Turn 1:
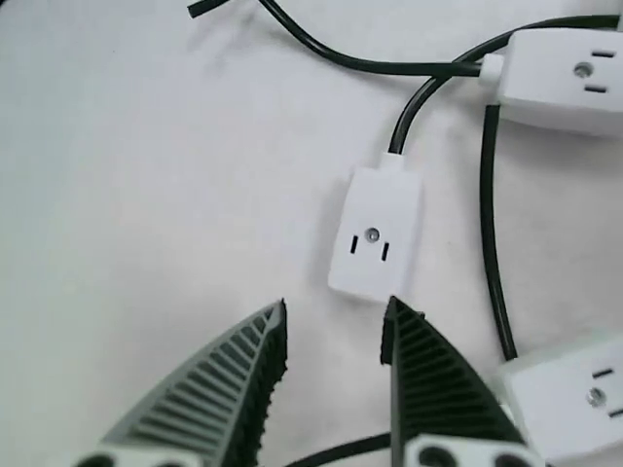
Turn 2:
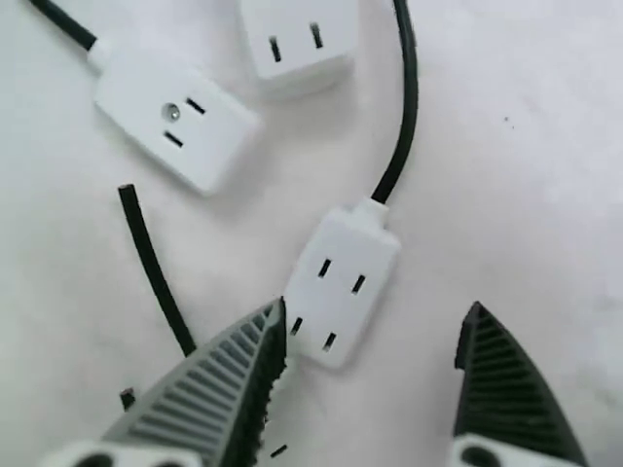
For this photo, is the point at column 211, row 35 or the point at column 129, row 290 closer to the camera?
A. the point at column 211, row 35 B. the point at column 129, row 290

A. the point at column 211, row 35

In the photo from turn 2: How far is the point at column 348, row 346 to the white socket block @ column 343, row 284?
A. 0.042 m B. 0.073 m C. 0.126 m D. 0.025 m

D. 0.025 m

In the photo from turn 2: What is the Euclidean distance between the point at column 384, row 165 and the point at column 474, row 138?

0.031 m

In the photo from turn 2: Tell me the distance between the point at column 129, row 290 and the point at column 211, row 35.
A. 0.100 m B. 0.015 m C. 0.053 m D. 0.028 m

A. 0.100 m

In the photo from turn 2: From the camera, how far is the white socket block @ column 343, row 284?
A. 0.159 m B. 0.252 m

A. 0.159 m

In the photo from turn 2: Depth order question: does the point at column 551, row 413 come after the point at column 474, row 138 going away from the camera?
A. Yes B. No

B. No

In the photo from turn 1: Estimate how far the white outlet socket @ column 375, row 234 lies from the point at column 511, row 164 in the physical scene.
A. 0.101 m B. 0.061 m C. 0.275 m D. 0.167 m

B. 0.061 m

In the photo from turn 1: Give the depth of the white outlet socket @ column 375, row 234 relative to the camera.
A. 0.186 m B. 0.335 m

A. 0.186 m

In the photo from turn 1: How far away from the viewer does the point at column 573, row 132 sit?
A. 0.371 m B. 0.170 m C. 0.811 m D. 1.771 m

B. 0.170 m

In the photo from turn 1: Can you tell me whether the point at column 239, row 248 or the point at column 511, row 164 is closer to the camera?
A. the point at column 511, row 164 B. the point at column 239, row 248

A. the point at column 511, row 164

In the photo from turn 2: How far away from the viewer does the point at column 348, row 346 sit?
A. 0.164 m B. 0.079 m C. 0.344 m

A. 0.164 m

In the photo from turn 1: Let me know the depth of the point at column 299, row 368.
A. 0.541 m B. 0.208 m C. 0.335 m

B. 0.208 m

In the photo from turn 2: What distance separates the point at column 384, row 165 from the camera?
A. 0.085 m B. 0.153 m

B. 0.153 m

